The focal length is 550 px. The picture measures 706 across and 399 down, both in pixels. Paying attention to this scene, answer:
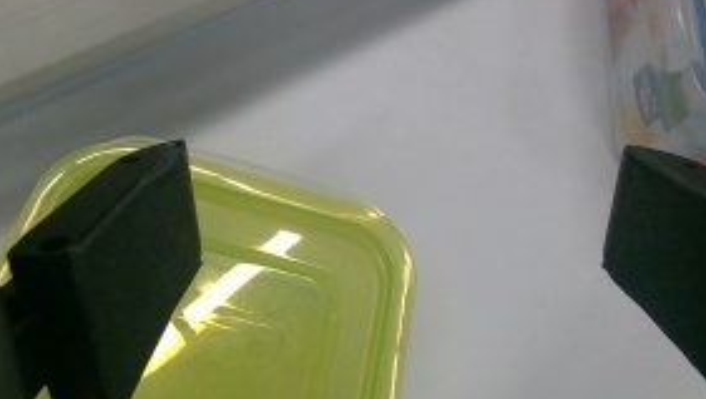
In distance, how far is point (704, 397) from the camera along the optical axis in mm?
223

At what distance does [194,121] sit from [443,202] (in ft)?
0.363

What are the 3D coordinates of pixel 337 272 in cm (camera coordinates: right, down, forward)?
(-0.4, 2.2, 16.6)

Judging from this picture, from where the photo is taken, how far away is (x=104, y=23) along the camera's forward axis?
0.223 metres

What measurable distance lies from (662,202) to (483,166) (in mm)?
162

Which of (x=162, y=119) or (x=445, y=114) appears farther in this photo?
(x=445, y=114)

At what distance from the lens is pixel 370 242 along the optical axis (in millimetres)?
169

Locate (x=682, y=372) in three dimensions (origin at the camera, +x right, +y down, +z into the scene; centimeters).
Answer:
(13.8, 7.3, 22.5)

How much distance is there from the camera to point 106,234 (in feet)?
0.253

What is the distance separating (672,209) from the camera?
86mm

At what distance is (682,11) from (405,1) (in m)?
0.129

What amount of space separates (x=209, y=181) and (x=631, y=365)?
7.22 inches

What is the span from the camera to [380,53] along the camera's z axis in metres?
0.265

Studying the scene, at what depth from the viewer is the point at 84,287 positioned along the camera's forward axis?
7.2cm

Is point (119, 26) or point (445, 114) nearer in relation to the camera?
point (119, 26)

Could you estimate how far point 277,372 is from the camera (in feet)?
0.616

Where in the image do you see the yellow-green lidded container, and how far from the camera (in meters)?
(262, 365), 0.188 meters

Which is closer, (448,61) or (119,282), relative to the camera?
(119,282)
